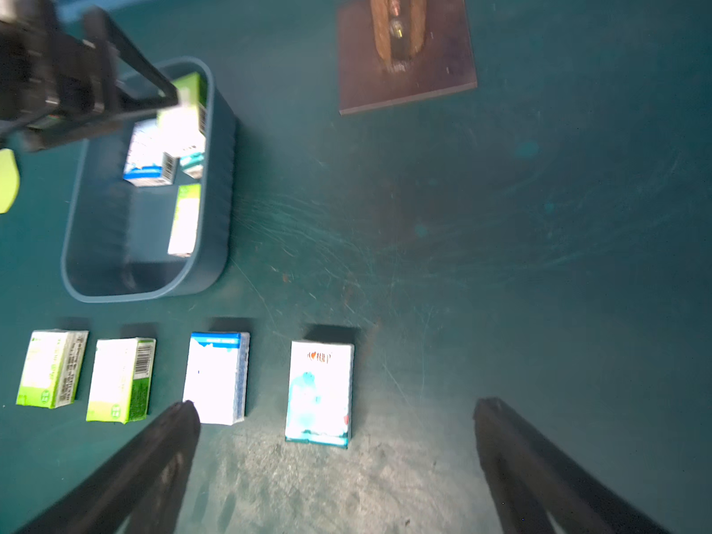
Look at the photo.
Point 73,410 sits 31.9 cm from the camera.
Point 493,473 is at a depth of 9.5 cm.
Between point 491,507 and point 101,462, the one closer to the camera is point 491,507.
